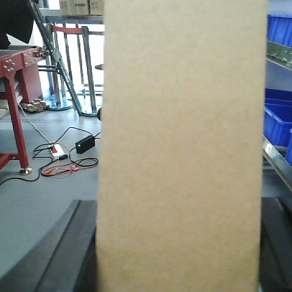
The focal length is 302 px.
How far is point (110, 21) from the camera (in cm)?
8.4
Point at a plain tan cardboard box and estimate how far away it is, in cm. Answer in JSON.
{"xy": [180, 146], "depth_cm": 8.4}
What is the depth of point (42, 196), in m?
1.810
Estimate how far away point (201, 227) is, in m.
0.084
